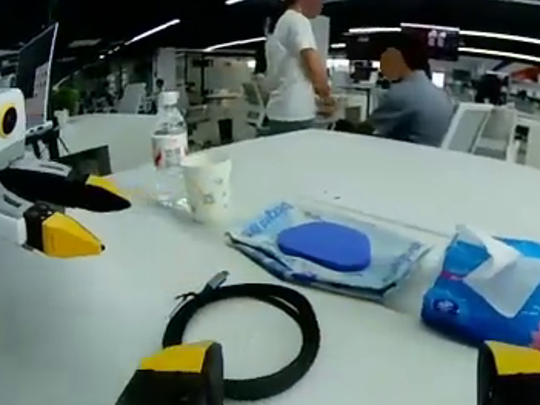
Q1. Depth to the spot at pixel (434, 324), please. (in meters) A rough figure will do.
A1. 0.23 m

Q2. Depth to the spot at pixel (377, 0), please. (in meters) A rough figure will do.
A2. 4.71 m

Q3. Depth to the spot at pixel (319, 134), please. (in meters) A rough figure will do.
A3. 1.10 m

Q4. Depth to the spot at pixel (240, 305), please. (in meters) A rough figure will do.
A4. 0.28 m

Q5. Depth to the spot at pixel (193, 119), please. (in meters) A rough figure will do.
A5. 5.10 m

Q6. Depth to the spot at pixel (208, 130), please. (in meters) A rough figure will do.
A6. 5.14 m

